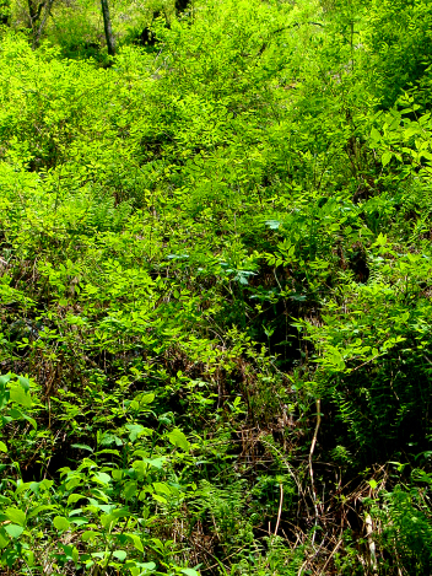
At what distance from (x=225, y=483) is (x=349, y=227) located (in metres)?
2.25

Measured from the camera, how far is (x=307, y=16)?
9.99 m

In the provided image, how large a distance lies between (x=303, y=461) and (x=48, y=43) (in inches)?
436

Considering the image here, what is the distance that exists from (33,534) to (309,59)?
22.0 feet

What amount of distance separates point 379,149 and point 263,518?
2.95 meters

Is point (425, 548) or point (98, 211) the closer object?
point (425, 548)

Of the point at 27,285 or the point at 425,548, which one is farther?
the point at 27,285

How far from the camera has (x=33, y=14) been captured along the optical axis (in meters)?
19.4

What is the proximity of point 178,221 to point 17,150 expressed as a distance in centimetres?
212

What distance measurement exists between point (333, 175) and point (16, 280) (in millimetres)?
2733

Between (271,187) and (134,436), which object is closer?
(134,436)

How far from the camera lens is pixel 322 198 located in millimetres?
5461

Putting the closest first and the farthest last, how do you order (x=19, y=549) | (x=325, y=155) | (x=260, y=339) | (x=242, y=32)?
(x=19, y=549)
(x=260, y=339)
(x=325, y=155)
(x=242, y=32)

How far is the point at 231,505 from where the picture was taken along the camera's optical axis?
347 cm

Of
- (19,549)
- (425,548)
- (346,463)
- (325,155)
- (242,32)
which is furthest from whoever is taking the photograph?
(242,32)

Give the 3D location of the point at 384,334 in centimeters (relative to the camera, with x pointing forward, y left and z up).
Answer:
(370, -93, -26)

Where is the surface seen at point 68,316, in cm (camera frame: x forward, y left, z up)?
(449, 100, -20)

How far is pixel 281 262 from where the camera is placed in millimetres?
4824

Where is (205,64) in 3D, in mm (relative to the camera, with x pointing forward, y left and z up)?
(8668, 137, 2812)

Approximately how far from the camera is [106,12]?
51.2ft

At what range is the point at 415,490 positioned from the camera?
3163 mm

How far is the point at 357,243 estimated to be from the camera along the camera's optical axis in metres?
5.05

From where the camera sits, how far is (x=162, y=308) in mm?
4576
